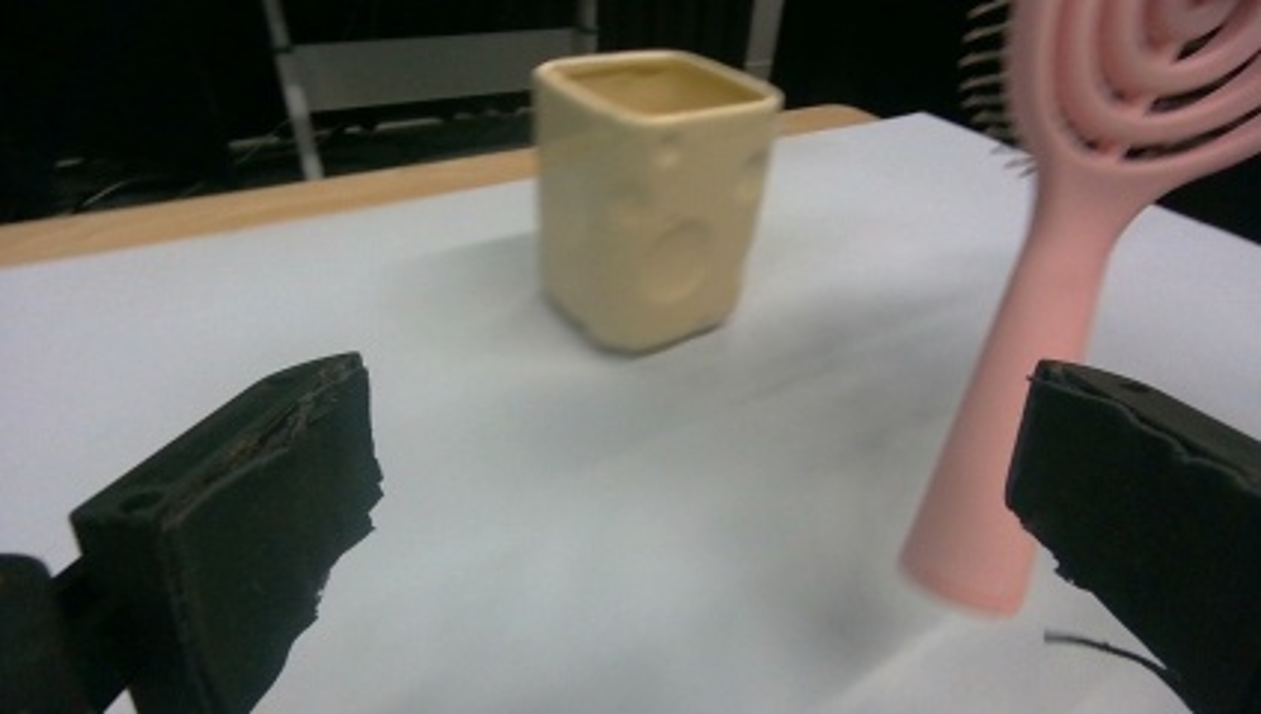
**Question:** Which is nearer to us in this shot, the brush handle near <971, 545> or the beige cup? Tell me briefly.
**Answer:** Looks like the brush handle.

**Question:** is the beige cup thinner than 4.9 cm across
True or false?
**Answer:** False

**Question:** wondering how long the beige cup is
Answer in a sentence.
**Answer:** I make the beige cup about 13.5 cm.

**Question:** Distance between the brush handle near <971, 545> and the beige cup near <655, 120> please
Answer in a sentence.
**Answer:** They're about 16.5 cm apart.

